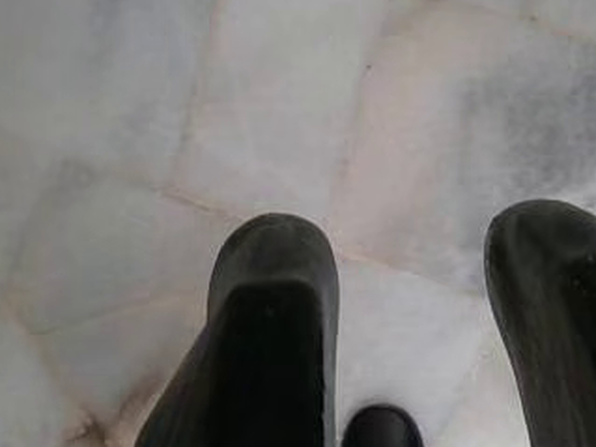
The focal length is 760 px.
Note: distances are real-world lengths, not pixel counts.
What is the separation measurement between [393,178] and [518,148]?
0.11m

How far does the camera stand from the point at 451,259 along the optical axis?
0.65 meters

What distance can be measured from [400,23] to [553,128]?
0.543 feet

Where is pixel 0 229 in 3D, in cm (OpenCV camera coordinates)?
(-26.5, 0.6, 69.1)

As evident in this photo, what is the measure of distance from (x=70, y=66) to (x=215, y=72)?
0.14 metres

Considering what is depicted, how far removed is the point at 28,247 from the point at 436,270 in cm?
36.0

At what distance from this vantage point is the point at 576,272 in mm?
73

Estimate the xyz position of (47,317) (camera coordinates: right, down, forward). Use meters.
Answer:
(-0.219, 0.083, 0.675)

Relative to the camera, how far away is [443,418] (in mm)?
634

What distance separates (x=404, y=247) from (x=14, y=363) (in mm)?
355

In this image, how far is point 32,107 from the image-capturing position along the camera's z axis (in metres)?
0.71

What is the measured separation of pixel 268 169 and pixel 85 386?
24.6cm

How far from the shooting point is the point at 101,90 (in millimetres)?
704

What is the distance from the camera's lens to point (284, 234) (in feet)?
0.28

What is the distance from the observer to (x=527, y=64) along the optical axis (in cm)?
66.9

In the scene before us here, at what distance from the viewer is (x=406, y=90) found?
67.6cm

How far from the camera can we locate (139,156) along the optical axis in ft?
2.27

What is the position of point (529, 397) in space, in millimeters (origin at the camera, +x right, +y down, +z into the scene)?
(27, 20, 86)
